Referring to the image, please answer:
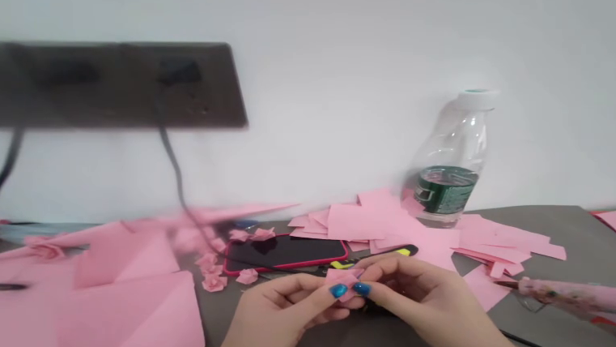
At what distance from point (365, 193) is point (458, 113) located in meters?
0.157

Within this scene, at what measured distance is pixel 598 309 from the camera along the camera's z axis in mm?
168

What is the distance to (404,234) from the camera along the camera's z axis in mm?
305

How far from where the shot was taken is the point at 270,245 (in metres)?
0.330

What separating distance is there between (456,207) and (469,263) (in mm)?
91

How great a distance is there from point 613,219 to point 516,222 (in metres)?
0.165

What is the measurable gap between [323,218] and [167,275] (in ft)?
0.691

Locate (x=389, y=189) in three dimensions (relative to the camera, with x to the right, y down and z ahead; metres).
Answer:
(0.112, 0.030, 0.346)

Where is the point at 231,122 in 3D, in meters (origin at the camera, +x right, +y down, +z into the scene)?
(-0.075, -0.064, 0.278)

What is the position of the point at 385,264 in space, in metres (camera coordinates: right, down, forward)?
(0.065, 0.099, 0.192)

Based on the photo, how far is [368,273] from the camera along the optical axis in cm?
18.7

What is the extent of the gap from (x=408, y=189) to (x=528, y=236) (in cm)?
17.8

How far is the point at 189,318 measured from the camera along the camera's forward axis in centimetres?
21.5

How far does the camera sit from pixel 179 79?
249 millimetres

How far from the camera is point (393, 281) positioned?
0.222 meters

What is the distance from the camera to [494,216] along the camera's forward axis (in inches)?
13.99

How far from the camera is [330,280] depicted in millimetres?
181
